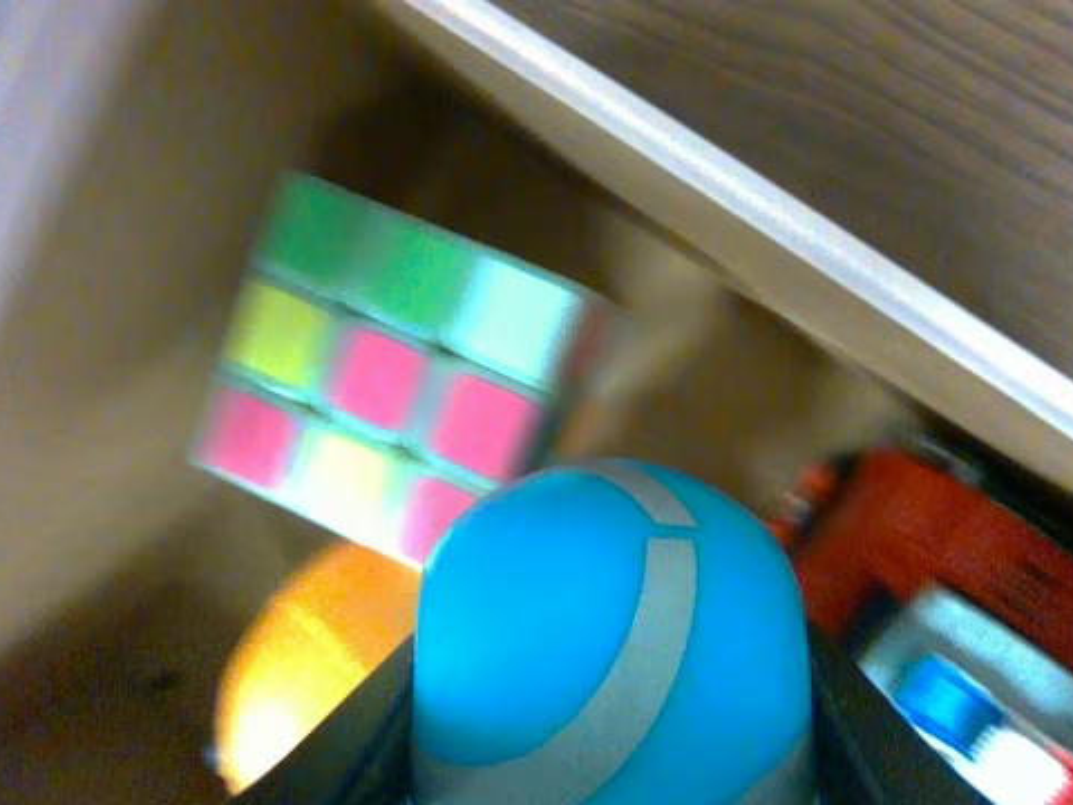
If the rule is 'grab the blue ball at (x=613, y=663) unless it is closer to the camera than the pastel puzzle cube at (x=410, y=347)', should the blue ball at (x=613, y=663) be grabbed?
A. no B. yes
A
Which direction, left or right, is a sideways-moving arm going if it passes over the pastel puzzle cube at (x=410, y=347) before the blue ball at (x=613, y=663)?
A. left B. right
B
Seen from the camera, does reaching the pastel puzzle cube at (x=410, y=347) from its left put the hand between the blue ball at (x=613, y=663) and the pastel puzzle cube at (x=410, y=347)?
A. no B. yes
A
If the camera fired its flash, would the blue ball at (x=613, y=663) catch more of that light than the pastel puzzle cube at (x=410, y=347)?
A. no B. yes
B
